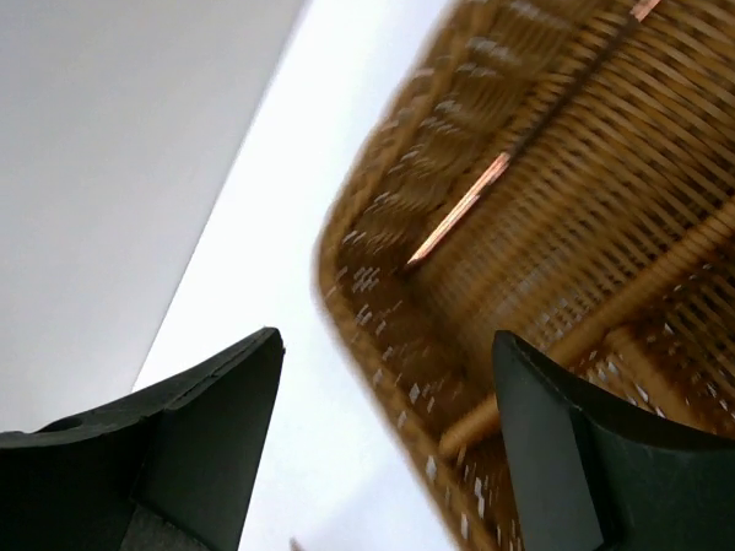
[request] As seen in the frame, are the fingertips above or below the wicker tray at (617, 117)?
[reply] Below
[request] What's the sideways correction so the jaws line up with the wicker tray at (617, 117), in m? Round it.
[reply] 0.10 m to the right
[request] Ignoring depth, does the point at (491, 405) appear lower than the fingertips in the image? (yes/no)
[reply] Yes
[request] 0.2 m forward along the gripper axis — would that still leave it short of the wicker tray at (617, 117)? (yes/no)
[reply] No
